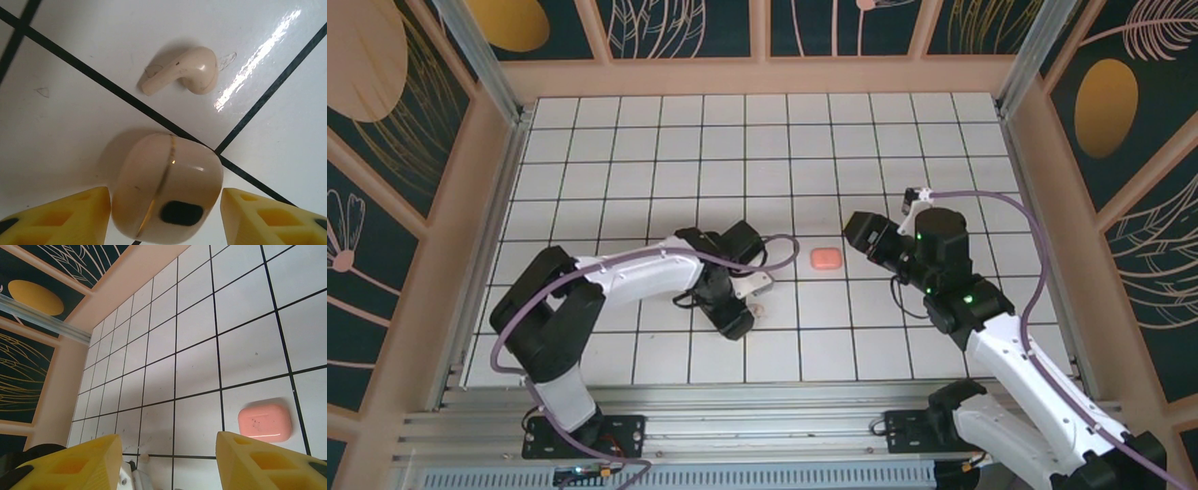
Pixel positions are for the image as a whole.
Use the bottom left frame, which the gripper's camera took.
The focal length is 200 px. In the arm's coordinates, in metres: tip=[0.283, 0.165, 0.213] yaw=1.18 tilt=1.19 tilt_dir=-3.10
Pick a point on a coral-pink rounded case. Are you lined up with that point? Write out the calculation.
Coral-pink rounded case: pixel (265, 421)
Where the gripper would land if lowered vertically: (304, 468)
Offset right in the picture ≈ -0.019 m
Offset up in the picture ≈ 0.049 m
Picture right, in the arm's axes = (cos(yaw), sin(yaw)) = (cos(1.18), sin(1.18)) = (0.381, 0.925)
Picture up, in the arm's axes = (-sin(yaw), cos(yaw)) = (-0.925, 0.381)
Move = offset right · picture right + offset up · picture up = -0.019 · (0.381, 0.925) + 0.049 · (-0.925, 0.381) = (-0.053, 0.001) m
Target = tip + move = (0.283, 0.165) + (-0.053, 0.001) = (0.230, 0.166) m
Length of the move = √((-0.053)² + 0.001²) = 0.053 m
Lined up (within 0.02 m)? 0.053 ≥ 0.02, so no
